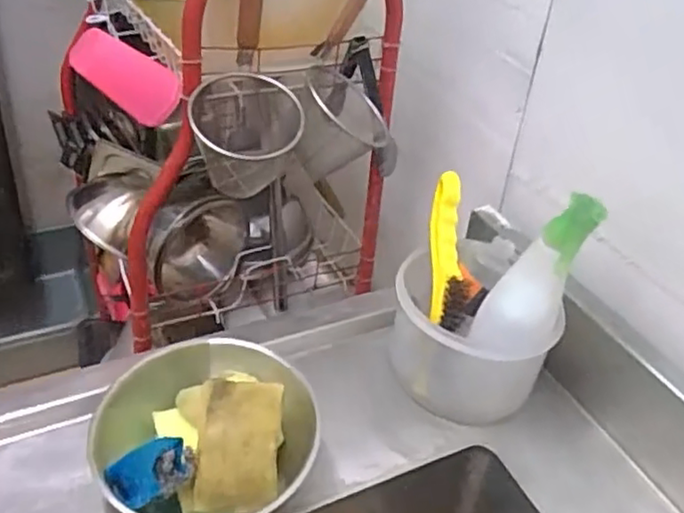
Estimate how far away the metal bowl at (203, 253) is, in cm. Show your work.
Opposite edges: (196, 199), (196, 298)
Real size ≈ 14.6 cm
Apparent size = 298 - 199 = 99 px
Focal length ≈ 660 px
Depth = focal length · real size / apparent size = 660 · 14.6 / 99 = 97.3 cm
